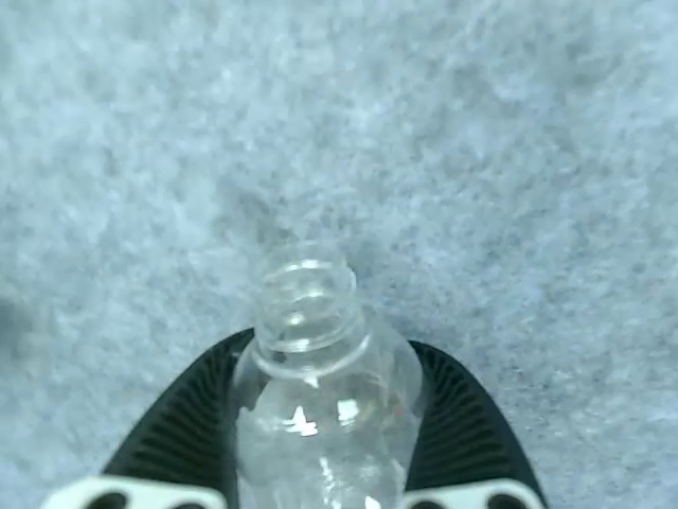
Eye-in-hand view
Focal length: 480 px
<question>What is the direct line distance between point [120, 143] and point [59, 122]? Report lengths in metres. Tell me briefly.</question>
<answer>Measured point to point, point [120, 143] and point [59, 122] are 0.013 metres apart.</answer>
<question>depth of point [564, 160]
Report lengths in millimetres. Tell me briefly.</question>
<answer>Point [564, 160] sits 98 millimetres from the camera.</answer>
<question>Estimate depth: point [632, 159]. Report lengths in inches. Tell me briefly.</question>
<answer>In camera coordinates, point [632, 159] has a depth of 3.8 inches.</answer>
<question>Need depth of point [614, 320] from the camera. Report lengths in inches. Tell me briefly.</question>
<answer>Point [614, 320] appears at a camera distance of 4.7 inches.</answer>
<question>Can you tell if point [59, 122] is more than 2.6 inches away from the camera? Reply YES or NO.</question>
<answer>YES</answer>
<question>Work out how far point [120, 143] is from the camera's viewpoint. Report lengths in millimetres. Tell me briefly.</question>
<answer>The range from the camera to point [120, 143] is 104 millimetres.</answer>
